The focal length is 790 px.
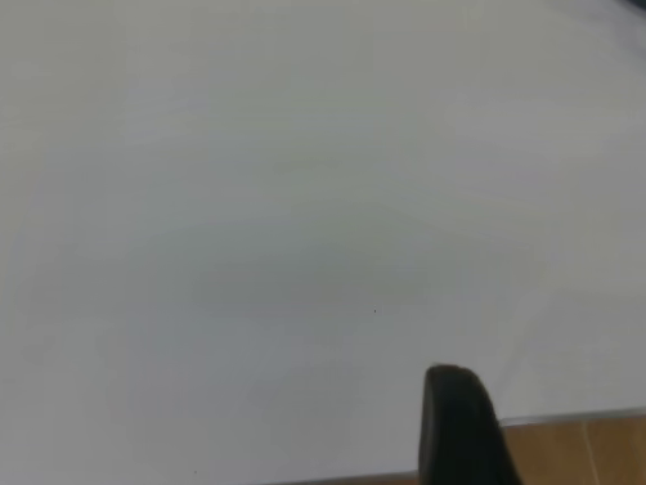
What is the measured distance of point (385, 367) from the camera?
48.2 cm

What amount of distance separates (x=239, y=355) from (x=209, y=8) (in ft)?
0.905

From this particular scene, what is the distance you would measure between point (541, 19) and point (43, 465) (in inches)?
18.10

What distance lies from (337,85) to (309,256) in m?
0.137

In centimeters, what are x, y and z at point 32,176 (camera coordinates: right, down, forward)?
(-19.9, -4.5, 53.7)

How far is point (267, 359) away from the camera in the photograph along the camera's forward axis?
0.484 m

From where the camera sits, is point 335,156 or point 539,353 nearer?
point 539,353

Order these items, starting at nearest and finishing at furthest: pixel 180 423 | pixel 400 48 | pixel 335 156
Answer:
pixel 180 423 → pixel 335 156 → pixel 400 48

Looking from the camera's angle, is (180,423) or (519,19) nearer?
(180,423)

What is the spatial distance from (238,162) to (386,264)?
0.125 metres

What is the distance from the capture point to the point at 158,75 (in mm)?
573

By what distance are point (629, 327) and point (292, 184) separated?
23.2cm

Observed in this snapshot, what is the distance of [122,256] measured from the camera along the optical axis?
0.512 m

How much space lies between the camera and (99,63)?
577 millimetres

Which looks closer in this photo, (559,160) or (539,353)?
(539,353)

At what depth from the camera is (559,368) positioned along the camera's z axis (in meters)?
0.483

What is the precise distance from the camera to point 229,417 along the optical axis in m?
0.469

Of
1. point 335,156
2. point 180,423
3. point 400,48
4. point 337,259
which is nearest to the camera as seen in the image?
point 180,423

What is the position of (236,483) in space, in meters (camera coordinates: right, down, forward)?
(-0.050, 0.139, 0.453)

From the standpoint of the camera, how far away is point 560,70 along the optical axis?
0.576 m

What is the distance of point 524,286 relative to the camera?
19.90 inches

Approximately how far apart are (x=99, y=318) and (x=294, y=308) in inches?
4.83

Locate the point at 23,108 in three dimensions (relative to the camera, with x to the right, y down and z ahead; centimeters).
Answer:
(-21.3, -9.6, 56.0)
